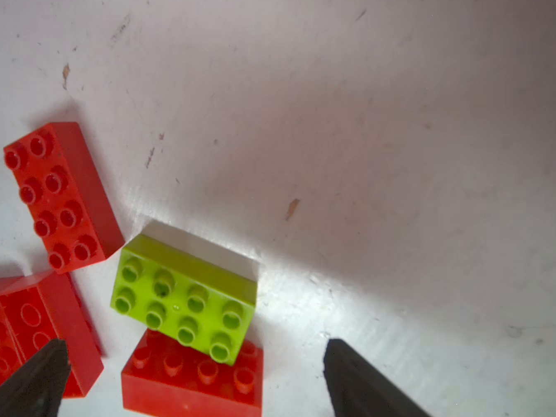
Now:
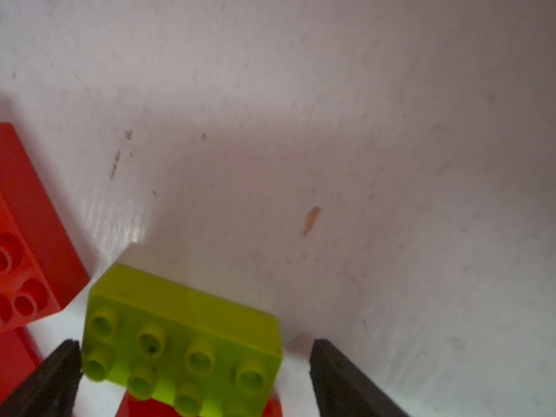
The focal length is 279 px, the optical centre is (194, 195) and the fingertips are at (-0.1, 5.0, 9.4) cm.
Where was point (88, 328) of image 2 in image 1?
[118, 275]
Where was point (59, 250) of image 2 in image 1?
[105, 217]
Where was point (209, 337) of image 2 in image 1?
[204, 288]
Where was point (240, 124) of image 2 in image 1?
[243, 134]
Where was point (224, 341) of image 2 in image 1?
[216, 291]
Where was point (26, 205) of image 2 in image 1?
[86, 182]
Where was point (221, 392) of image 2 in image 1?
[210, 329]
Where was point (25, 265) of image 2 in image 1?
[83, 224]
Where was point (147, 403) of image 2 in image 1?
[160, 339]
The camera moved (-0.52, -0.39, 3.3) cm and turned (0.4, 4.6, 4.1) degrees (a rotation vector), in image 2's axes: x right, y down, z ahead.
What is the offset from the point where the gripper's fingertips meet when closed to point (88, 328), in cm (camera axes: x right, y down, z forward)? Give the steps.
In image 1: (118, 275)
Lens distortion: small
With the camera's turn undone = (118, 275) rotated by (-0.4, -4.6, -4.1) degrees = (99, 285)
Parallax in y = 285 - 328 = -43 px
Pixels from centre = 285 - 195 = 90 px
Depth = (focal length · move down - pixels from centre · move ahead) / parallax = (279 · (-0.39) - 90 · 3.3) / (-43) = (-108.81 - 297) / (-43) = -405.81 / (-43) = 9.4 cm
Right of the camera ≈ -3.6 cm
Down from the camera ≈ 4.2 cm
Offset = (right, down, depth) - fingertips = (-3.6, 4.2, 9.4) - (-0.1, 5.0, 9.4) = (-3.5, -0.8, 0.0) cm
Between the fingers? maybe
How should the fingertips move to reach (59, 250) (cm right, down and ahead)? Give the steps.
In image 1: (105, 217)
Lens distortion: small
With the camera's turn undone = (105, 217) rotated by (-0.4, -4.6, -4.1) degrees = (82, 227)
Parallax in x = 82 - 59 = 23 px
Pixels from centre = 82 - 194 = -112 px
Depth = (focal length · move right - pixels from centre · move ahead) / parallax = (279 · (-0.52) - (-112) · 3.3) / 23 = (-145.08 - (-369.6)) / 23 = 224.52 / 23 = 9.8 cm
Right of the camera = (x - centre x) · depth / focal length = (59 - 194) · 9.8 / 279 = -4.7 cm
Down from the camera = (y - centre y) · depth / focal length = (250 - 195) · 9.8 / 279 = 1.9 cm
Offset = (right, down, depth) - fingertips = (-4.7, 1.9, 9.8) - (-0.1, 5.0, 9.4) = (-4.6, -3.1, 0.4) cm
Between the fingers? no
